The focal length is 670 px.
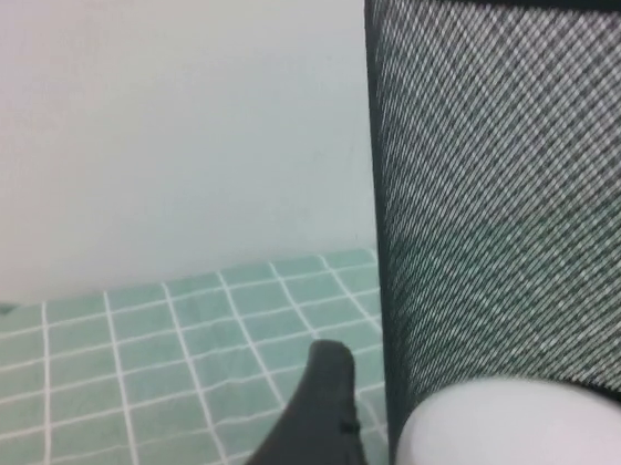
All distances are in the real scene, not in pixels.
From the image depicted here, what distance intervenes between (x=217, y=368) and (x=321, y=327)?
0.307 ft

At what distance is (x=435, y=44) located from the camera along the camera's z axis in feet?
0.660

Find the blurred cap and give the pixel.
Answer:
(520, 446)

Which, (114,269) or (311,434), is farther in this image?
(114,269)

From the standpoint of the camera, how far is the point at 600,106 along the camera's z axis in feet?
0.610

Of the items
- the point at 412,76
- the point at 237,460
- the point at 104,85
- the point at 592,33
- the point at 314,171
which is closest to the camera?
the point at 237,460

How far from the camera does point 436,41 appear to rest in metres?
0.200

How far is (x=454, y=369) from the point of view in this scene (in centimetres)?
25.4

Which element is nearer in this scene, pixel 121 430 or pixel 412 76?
pixel 412 76

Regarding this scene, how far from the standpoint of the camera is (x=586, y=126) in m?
0.190

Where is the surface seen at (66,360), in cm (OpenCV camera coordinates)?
(-18.0, 9.5, 48.9)

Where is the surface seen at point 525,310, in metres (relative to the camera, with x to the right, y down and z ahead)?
(0.072, 0.026, 0.227)

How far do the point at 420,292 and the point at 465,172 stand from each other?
0.056 m

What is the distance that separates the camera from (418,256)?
24.5 centimetres

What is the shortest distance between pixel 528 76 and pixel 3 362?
436 millimetres

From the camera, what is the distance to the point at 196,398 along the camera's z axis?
44.4 cm

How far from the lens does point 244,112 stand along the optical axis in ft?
1.851

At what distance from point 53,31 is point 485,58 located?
1.300 feet
